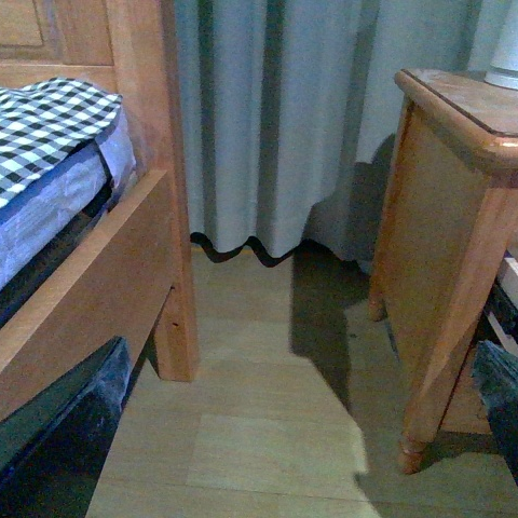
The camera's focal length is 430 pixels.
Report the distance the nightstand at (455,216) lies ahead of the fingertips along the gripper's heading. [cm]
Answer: 33.9 cm
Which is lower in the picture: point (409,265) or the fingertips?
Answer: the fingertips
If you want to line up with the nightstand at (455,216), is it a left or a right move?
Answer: right
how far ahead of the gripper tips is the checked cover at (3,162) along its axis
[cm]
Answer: 22.2 cm
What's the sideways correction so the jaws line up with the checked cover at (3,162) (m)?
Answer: left: 0.191 m
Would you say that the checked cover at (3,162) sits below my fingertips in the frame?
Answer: no
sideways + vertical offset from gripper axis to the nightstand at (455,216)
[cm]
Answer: right: 19.7 cm, down: 11.2 cm
